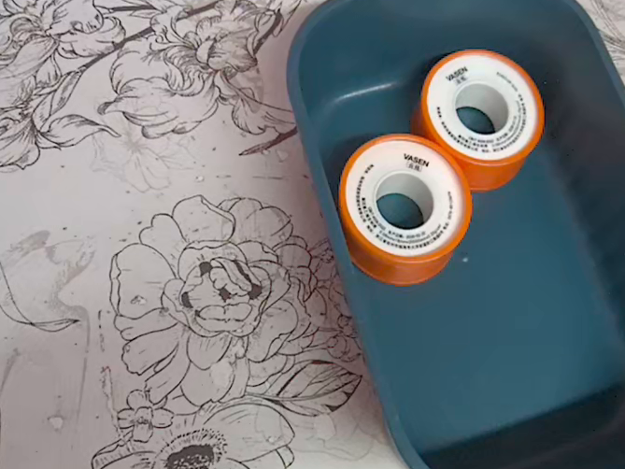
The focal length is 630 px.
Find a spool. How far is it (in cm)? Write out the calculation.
Position in the image: (395, 169)
Edges: (387, 135), (424, 280)
Size in pixels = √((424 − 387)² + (280 − 135)²) = 150 px
Real size ≈ 7.6 cm
Depth = focal length × real size ÷ size in pixels = 630 × 7.6 ÷ 150 = 31.9 cm
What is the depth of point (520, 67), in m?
0.37
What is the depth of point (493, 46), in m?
0.36
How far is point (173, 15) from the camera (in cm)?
37.8
